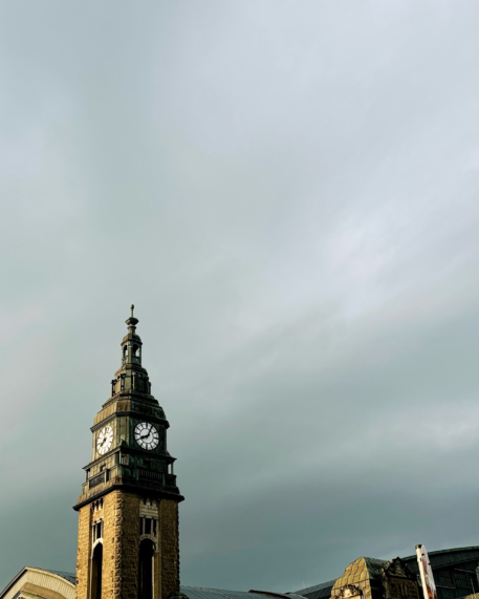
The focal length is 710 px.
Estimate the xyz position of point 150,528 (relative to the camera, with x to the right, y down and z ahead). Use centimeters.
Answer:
(-846, 2185, 6633)

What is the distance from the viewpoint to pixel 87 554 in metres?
66.7

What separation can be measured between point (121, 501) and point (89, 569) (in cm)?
733

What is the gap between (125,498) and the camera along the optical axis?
65.6 metres

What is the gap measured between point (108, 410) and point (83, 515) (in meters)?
10.8

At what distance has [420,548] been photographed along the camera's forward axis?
54.7ft

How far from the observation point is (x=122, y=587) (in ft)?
201

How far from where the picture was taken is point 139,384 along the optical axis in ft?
248

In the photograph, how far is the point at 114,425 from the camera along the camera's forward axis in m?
71.2

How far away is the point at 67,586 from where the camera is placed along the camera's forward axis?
230 feet

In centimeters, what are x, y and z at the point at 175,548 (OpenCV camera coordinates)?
(-612, 2391, 6664)

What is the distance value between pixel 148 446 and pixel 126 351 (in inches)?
496

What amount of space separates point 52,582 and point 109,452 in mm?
15934

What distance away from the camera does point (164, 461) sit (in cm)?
7059

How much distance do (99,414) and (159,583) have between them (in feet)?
62.6

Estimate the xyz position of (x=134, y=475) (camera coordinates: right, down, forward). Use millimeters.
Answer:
(-10049, 17053, 67329)

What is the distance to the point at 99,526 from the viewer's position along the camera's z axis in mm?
67458

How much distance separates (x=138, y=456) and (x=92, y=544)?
30.3 ft
